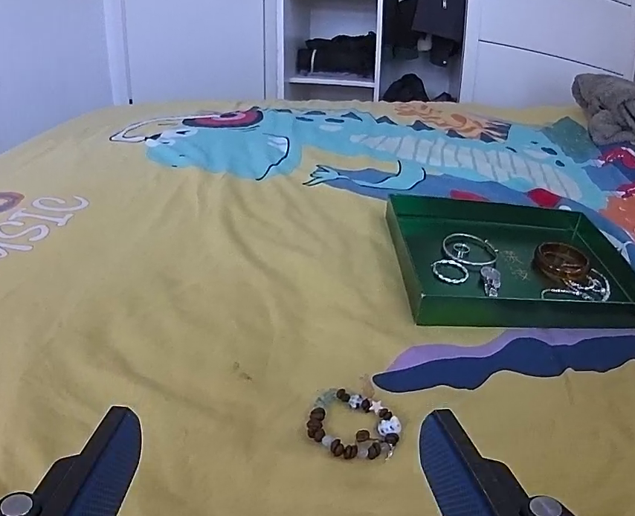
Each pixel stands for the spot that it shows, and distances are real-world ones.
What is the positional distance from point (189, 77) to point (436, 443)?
2.55m

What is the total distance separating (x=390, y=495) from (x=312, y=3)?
2200 millimetres

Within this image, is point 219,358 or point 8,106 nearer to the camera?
point 219,358

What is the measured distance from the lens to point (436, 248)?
52.9 centimetres

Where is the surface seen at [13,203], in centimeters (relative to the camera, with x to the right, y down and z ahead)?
(-49.3, -9.8, 62.7)

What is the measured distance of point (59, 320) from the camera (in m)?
0.38

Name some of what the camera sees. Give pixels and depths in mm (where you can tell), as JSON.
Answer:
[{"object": "beaded bracelet", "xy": [354, 427]}, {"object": "yellow bedspread", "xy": [137, 320], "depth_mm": 393}]

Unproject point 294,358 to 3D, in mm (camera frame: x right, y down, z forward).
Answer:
(-18, 83, 374)

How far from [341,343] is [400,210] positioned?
25.5 cm

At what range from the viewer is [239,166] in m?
0.73

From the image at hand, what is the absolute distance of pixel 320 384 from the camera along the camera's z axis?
1.151 ft

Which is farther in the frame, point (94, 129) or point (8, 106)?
point (8, 106)

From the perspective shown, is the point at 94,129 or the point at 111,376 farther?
the point at 94,129

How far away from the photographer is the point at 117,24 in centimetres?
219.3

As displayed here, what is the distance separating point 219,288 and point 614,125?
3.182ft

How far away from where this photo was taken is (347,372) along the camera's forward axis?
14.37 inches

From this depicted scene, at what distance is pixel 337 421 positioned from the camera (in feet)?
1.05

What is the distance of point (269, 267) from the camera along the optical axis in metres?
0.48
